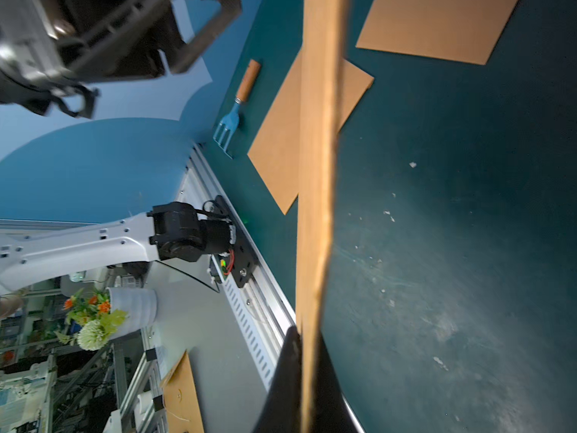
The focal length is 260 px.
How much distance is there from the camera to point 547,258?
0.205 metres

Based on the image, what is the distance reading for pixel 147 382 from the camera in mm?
795

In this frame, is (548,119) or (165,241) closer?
(548,119)

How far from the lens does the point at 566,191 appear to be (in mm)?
198

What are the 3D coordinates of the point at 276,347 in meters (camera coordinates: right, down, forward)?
(-0.018, 0.193, 0.428)

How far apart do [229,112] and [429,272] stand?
54.1 centimetres

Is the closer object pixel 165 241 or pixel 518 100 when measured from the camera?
pixel 518 100

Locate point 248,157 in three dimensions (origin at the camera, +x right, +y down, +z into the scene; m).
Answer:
(-0.081, -0.117, 0.530)

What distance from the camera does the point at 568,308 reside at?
196 millimetres

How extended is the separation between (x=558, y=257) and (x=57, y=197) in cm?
89.7

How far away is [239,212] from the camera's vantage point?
54.0cm

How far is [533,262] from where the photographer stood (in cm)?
21.1

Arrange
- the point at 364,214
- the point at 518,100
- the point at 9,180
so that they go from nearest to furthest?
1. the point at 518,100
2. the point at 364,214
3. the point at 9,180

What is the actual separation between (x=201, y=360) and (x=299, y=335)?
0.596 metres

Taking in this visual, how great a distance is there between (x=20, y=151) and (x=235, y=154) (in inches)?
17.49

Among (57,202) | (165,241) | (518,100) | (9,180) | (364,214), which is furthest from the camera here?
(57,202)

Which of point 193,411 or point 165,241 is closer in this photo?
point 165,241

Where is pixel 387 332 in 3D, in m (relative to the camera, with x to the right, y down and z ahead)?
(0.114, 0.122, 0.298)

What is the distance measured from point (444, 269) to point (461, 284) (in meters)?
0.018

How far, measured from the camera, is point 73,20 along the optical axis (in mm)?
135

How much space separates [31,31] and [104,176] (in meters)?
0.603

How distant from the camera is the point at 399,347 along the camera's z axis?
0.288m

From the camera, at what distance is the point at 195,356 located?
61.6 cm
